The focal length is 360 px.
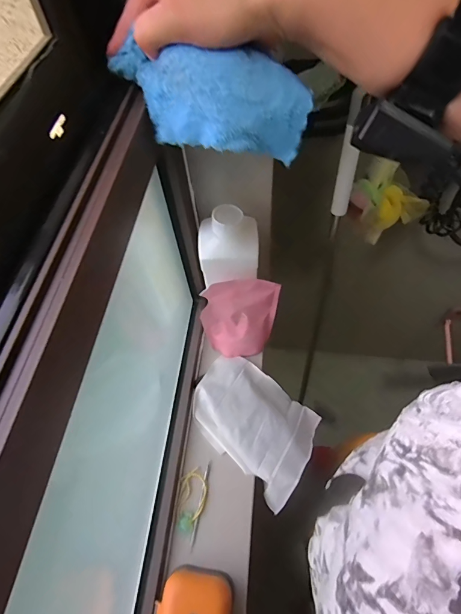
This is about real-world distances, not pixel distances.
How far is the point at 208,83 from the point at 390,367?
1378 millimetres

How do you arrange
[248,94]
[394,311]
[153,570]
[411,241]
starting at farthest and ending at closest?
[394,311], [411,241], [153,570], [248,94]

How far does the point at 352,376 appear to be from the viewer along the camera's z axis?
144.3 centimetres

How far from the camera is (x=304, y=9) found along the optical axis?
231mm

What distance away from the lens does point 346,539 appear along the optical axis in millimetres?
269

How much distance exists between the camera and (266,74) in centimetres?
26.4

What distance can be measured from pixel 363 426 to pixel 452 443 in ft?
4.415

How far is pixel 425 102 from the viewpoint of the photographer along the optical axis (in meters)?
0.257

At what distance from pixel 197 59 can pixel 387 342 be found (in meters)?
1.314

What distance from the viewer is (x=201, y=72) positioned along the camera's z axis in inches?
10.28

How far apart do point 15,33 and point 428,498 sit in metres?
0.539

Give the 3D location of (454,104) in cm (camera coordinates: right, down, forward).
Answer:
(15.8, -14.3, 25.2)

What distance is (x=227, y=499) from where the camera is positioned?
490 mm

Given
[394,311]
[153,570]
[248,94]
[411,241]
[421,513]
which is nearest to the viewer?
[421,513]

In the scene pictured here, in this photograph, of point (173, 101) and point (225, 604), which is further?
point (225, 604)

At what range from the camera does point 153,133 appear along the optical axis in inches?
12.08

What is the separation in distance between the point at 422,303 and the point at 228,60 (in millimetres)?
1173

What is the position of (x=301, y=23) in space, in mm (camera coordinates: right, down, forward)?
(47, -190, 239)

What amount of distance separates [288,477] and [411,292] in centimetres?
93.7

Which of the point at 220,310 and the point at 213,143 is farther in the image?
the point at 220,310

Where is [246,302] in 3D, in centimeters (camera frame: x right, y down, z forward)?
(2.3, -0.6, 50.6)

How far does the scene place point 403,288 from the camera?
1.203 m

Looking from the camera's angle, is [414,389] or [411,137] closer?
[411,137]
